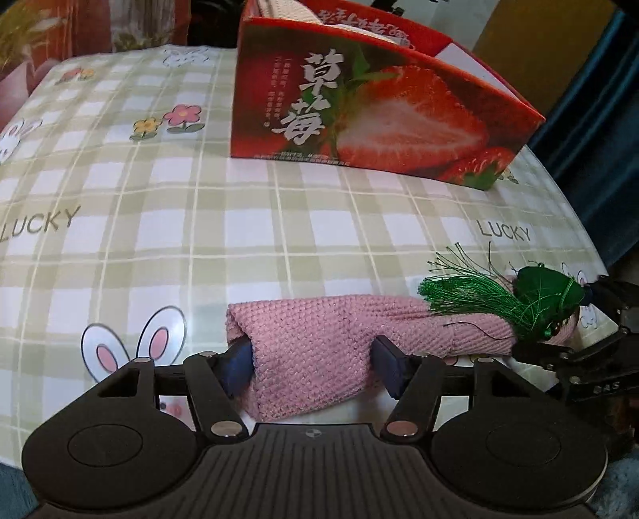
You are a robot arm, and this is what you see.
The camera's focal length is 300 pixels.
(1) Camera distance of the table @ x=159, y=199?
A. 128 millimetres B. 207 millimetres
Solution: B
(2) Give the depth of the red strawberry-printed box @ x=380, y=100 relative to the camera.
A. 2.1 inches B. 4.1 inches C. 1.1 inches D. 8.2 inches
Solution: D
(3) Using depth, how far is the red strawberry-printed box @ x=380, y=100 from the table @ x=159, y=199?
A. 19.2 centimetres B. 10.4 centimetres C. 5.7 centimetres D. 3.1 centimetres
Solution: A
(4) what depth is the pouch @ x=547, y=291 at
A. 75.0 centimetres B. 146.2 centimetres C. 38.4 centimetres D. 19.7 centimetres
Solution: D
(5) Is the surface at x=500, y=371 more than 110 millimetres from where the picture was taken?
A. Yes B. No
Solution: B
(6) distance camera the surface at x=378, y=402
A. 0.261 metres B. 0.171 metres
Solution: B
